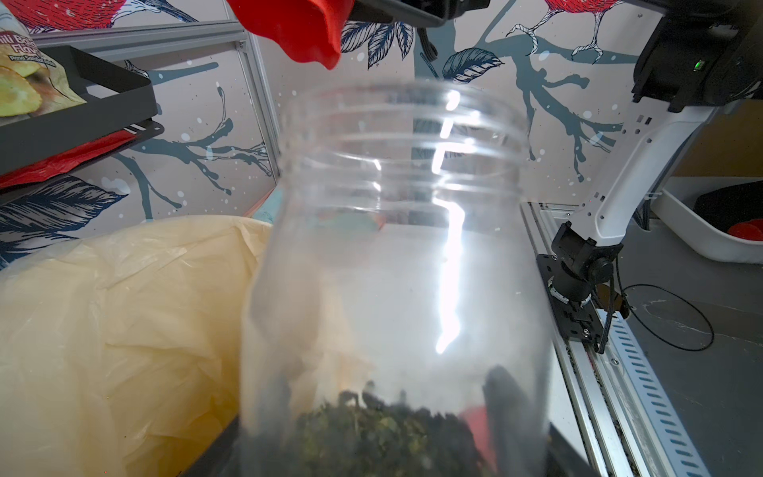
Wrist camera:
Query: Determine the left-right offset of the yellowish plastic bag liner at (120, 307) from the fingertips. Give it in cm. Digits only. Count right as positive.
Result: -22.9
Query: Range to the yellowish plastic bag liner at (120, 307), in cm? Digits only.
Result: 23.6
